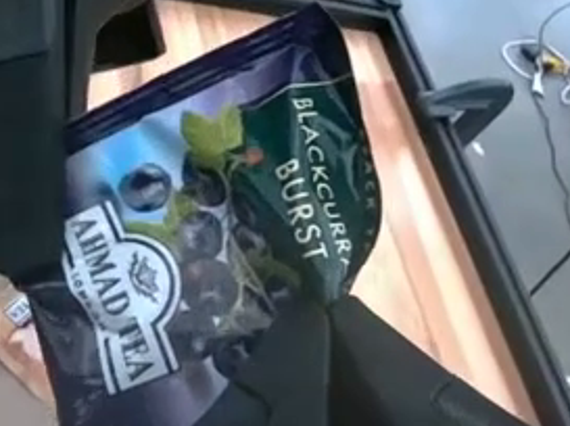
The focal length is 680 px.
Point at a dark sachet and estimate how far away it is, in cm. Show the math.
Pixel: (224, 184)
Endpoints: (35, 326), (370, 159)
Size in pixels = sqrt((370 - 35)**2 + (326 - 159)**2) = 374 px
Real size ~ 6.3 cm
Depth = focal length * real size / size in pixels = 680 * 6.3 / 374 = 11.5 cm
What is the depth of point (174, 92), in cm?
11.7
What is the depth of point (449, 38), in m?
2.32
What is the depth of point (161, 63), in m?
0.47
